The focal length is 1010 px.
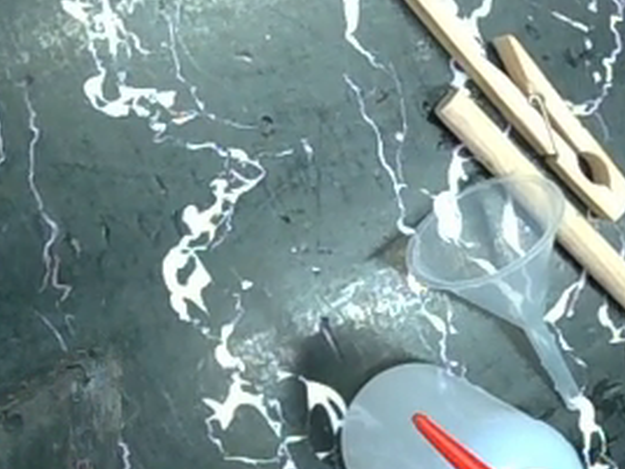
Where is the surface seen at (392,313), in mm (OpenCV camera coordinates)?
(33, 32, 404)

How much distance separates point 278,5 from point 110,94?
7.0 centimetres

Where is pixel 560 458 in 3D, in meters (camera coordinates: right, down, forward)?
(0.079, 0.071, 0.311)

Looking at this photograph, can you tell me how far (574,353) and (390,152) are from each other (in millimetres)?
120

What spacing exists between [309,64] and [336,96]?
0.016 m

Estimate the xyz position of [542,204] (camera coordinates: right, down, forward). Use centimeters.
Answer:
(9.1, -1.2, 39.2)

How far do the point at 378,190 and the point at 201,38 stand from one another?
0.290ft

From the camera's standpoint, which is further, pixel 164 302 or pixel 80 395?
pixel 164 302

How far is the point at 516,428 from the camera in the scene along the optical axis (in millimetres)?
313

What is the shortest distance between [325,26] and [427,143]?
0.200 feet

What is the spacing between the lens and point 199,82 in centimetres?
37.9

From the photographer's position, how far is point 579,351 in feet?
1.398

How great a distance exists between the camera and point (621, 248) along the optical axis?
42.7 centimetres

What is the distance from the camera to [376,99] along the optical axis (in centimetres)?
39.6

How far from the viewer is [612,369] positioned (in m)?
0.430

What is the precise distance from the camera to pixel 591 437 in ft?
1.414

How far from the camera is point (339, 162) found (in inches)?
15.50

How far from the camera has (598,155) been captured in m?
0.406

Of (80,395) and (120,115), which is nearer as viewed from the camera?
(80,395)

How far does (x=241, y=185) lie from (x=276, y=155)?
0.058 ft
